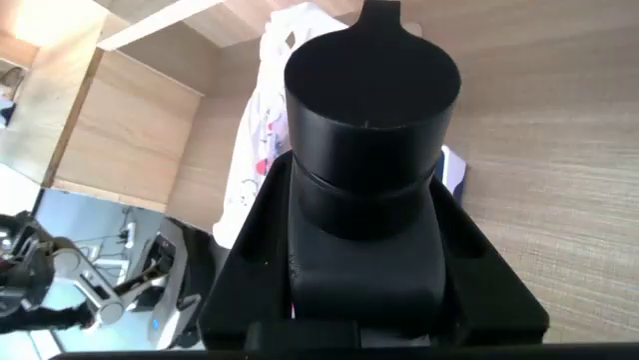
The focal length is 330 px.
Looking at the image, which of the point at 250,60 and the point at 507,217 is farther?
the point at 250,60

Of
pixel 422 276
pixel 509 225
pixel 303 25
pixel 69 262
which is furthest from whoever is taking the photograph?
pixel 69 262

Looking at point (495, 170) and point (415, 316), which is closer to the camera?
point (415, 316)

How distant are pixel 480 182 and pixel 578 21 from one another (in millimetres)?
208

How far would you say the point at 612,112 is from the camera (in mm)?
333

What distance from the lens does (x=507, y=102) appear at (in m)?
0.401

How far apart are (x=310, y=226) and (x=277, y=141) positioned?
532 mm

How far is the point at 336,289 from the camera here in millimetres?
76

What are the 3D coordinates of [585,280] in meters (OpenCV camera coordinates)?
(0.258, 0.097, 0.313)

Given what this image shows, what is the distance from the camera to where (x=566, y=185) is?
0.342 metres

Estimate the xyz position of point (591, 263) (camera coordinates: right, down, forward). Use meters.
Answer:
(0.263, 0.081, 0.313)

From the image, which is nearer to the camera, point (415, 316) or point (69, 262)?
point (415, 316)

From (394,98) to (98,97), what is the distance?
2.781 ft

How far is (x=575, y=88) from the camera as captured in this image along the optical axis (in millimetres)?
358

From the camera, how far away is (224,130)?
0.778 m

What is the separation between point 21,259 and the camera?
1224 mm

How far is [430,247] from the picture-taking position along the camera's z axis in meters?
0.081

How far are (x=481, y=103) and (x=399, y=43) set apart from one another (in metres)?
0.405

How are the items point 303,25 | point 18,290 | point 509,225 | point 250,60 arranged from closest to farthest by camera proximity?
point 509,225
point 303,25
point 250,60
point 18,290

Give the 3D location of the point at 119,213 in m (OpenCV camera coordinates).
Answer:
(-1.496, 0.254, 2.448)

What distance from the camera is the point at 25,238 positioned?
1.365 metres

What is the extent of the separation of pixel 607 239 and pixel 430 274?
0.345 m

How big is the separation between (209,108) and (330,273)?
0.850 meters
